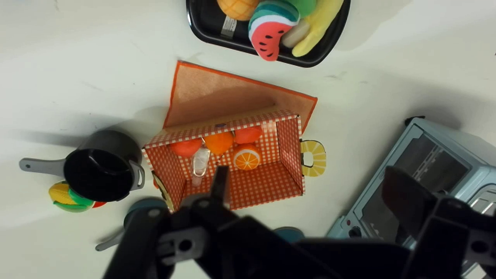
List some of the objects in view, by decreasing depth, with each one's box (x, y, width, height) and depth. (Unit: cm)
- red checkered box: [143, 108, 162, 103], 58.7 cm
- clear plastic object: [191, 145, 19, 42], 57.6 cm
- black pot: [19, 130, 126, 72], 56.9 cm
- orange plush fruit: [232, 144, 29, 26], 55.2 cm
- orange plush fruit: [203, 131, 31, 24], 53.2 cm
- orange plush fruit: [234, 126, 29, 18], 52.3 cm
- orange cloth: [164, 61, 153, 70], 52.3 cm
- orange plush fruit: [170, 138, 33, 19], 51.9 cm
- blue toaster oven: [327, 118, 169, 130], 48.2 cm
- black tray: [186, 0, 165, 67], 45.7 cm
- yellow plush banana: [292, 0, 52, 57], 41.9 cm
- plush watermelon slice: [249, 0, 51, 61], 34.0 cm

